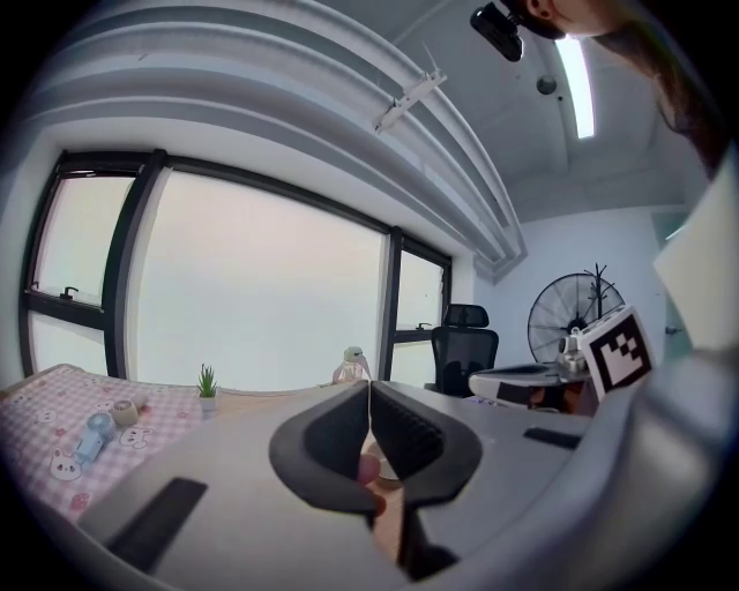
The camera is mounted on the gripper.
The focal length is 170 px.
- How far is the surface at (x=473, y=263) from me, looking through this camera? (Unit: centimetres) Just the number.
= 172.7
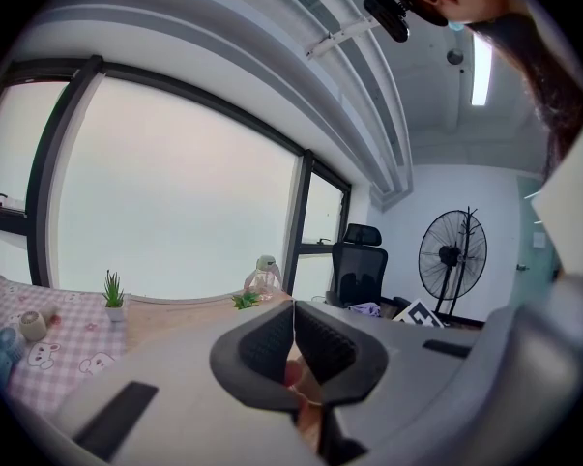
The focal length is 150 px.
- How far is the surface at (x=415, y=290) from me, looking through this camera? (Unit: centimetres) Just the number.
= 193.0
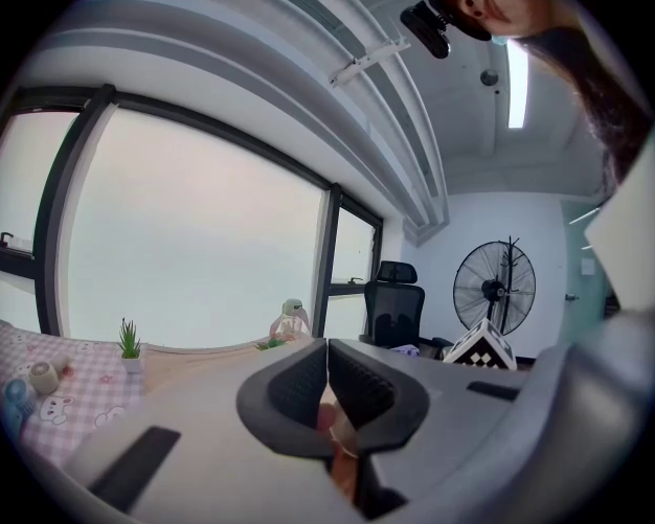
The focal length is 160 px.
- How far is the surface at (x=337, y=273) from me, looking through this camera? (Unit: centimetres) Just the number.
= 144.4
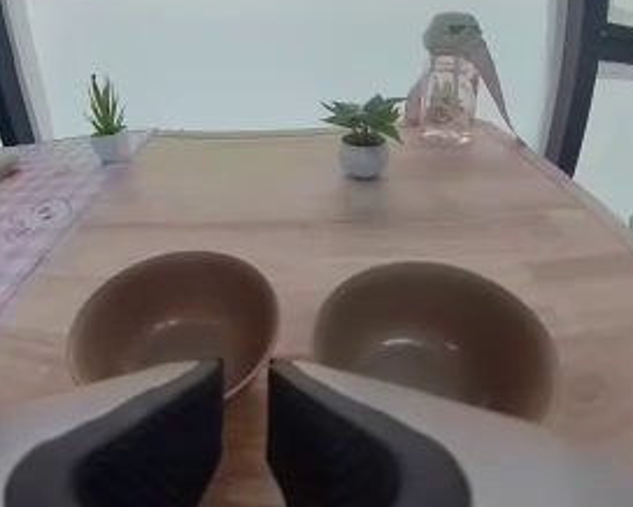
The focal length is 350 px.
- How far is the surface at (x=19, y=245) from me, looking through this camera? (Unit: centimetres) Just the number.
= 30.4
